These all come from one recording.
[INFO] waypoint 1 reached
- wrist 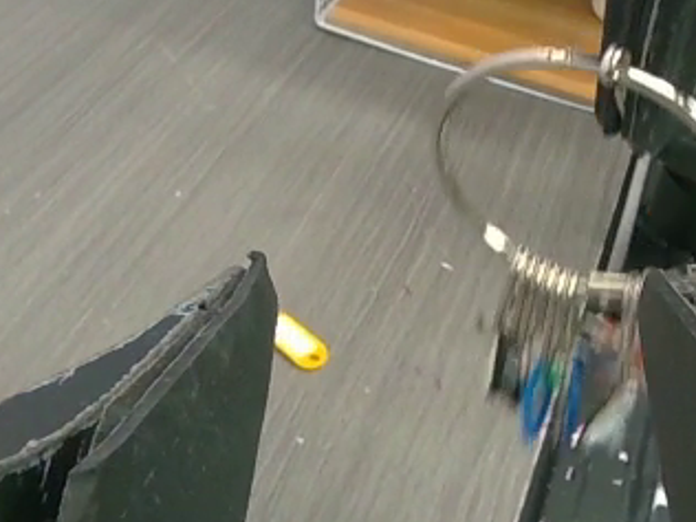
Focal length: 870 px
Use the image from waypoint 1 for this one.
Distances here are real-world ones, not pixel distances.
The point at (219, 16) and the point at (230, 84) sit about 3.8 inches from each other.
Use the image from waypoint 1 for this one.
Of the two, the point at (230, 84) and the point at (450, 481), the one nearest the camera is the point at (450, 481).
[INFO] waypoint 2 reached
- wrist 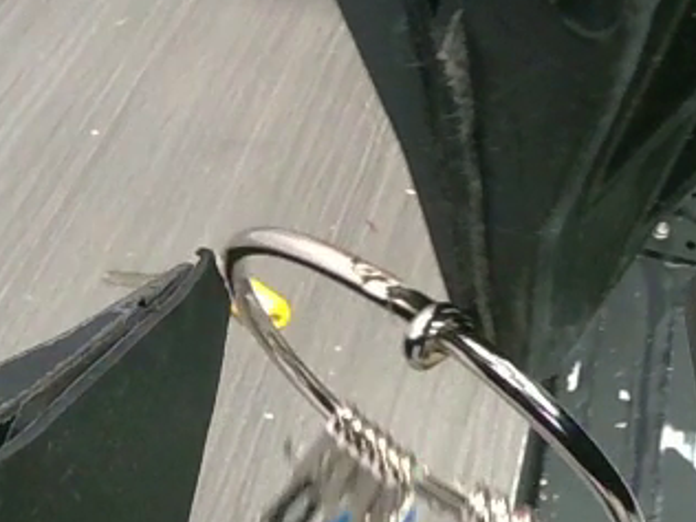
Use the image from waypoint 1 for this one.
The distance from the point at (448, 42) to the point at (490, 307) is 11.0 inches.
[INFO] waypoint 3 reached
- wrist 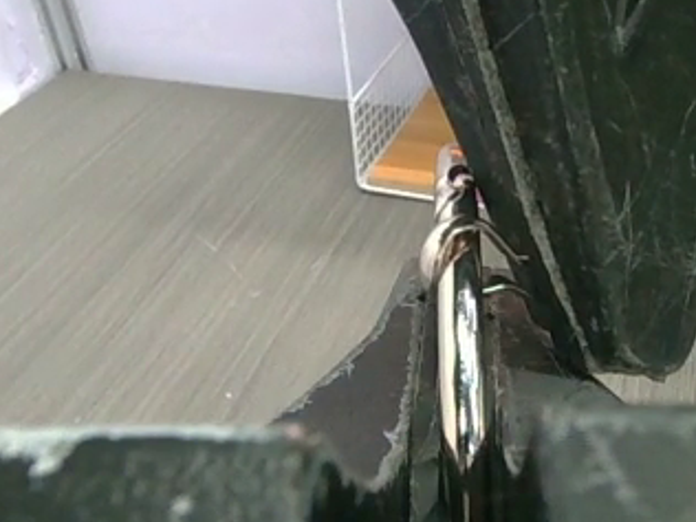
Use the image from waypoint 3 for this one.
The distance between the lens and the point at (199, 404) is 22.2 inches.
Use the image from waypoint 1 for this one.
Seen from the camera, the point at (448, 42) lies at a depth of 28.9 inches.
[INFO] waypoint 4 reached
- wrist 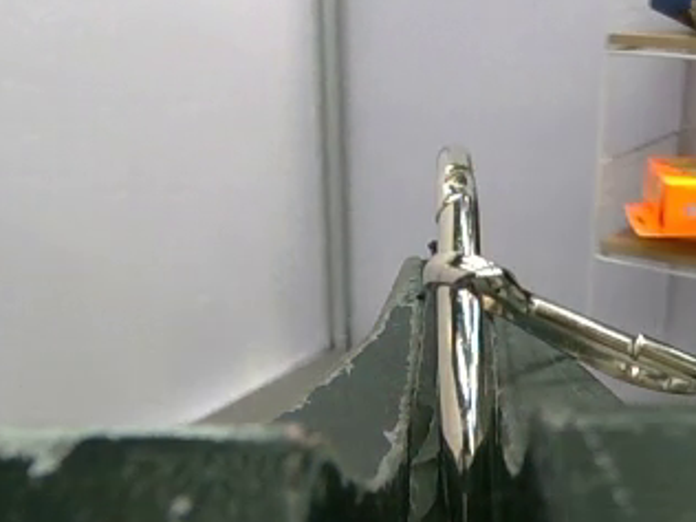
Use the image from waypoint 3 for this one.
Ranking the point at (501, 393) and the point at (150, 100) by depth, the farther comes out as the point at (150, 100).
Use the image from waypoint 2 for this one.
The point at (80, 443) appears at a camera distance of 3.9 inches.
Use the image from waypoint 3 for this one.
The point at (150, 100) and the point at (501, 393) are 33.7 inches apart.
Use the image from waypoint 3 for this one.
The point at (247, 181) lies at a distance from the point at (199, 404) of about 9.7 inches.
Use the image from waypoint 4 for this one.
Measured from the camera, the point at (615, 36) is 24.2 inches away.
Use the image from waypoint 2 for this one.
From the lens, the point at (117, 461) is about 4.3 inches away.
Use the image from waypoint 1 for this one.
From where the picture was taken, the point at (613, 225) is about 24.2 inches away.
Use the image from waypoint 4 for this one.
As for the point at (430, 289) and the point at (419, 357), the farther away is the point at (430, 289).
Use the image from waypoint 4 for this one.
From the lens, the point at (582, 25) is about 32.2 inches away.
